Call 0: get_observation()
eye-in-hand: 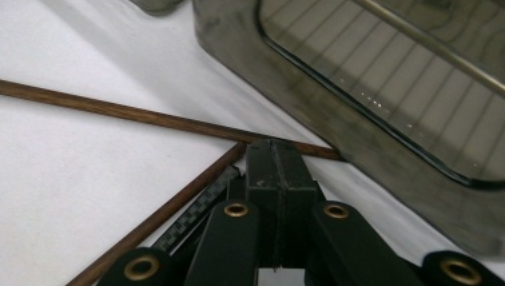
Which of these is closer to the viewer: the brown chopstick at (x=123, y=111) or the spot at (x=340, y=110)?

the spot at (x=340, y=110)

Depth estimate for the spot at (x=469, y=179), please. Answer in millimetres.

84 millimeters

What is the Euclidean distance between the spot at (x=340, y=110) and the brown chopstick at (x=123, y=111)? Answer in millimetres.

85 millimeters

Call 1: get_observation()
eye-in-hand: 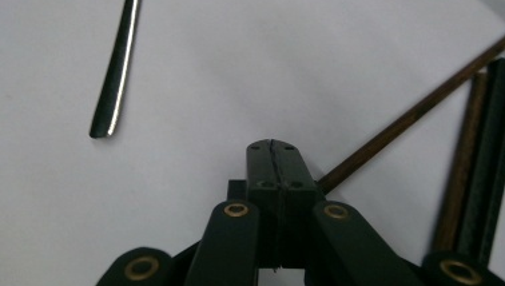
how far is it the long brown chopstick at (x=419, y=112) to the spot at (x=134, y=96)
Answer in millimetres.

115 millimeters

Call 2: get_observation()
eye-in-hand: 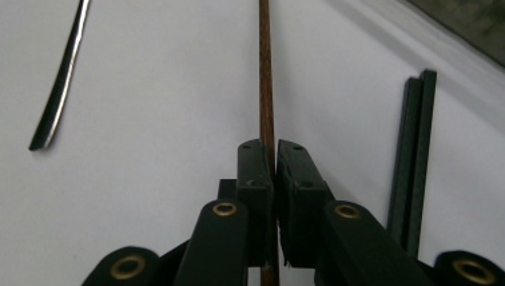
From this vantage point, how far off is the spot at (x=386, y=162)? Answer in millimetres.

133 millimeters

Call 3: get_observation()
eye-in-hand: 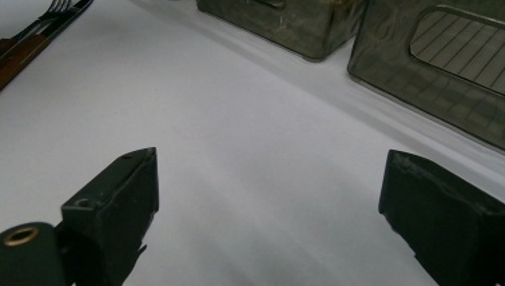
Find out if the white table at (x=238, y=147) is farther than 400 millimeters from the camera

no

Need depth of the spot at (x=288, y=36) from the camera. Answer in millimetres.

225 millimeters

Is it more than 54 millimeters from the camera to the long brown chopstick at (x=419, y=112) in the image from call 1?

yes

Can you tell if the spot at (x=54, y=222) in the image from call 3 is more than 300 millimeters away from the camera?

no

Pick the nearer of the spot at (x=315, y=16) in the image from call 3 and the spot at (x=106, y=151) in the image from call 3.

the spot at (x=106, y=151) in the image from call 3

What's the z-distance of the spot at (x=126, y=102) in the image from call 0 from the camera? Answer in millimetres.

120 millimeters

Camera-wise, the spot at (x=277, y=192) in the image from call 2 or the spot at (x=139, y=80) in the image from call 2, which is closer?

the spot at (x=277, y=192) in the image from call 2

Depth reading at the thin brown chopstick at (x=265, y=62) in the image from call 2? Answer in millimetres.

147 millimeters

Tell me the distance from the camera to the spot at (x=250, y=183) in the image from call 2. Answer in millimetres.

76 millimeters

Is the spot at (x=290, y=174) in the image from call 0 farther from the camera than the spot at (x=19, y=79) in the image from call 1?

no

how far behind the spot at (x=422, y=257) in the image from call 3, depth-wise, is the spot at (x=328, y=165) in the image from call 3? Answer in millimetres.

83 millimeters

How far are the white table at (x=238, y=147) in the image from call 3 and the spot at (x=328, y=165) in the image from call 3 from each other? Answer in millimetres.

52 millimeters

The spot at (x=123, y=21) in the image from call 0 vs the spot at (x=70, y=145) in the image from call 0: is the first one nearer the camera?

no

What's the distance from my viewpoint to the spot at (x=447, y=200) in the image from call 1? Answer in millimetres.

110 millimeters

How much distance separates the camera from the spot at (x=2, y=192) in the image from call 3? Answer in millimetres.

155 millimeters

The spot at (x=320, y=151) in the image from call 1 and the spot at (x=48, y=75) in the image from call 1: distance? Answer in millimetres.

117 millimeters

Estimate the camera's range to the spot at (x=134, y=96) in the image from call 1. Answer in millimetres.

117 millimeters

